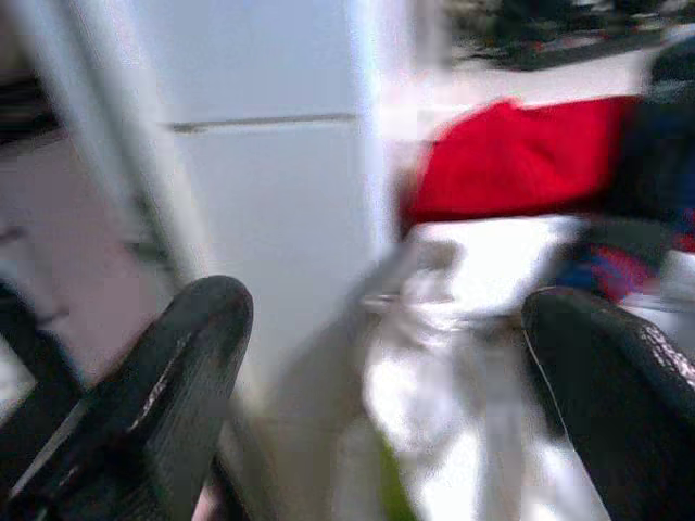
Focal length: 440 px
### The spot at pixel [539, 339] — depth, in millimetres?
99 mm

### Compare the depth of the spot at pixel [288, 198] and the spot at pixel [478, 486]; which is closer to the camera?
The spot at pixel [478, 486]

### Which sits further from the lens, the spot at pixel [307, 246] or the spot at pixel [576, 429]?
The spot at pixel [307, 246]

### Camera-to-spot at pixel [333, 280] range, in millimetres?
341 mm

### Tell me how far into the scene the spot at pixel [97, 103] sits, measured from the camera. Answer in millimetres.
286 mm

### How far apart are the spot at pixel [539, 339] and the spot at pixel [576, 429] in real space, point to point, in millimetres?
21 mm

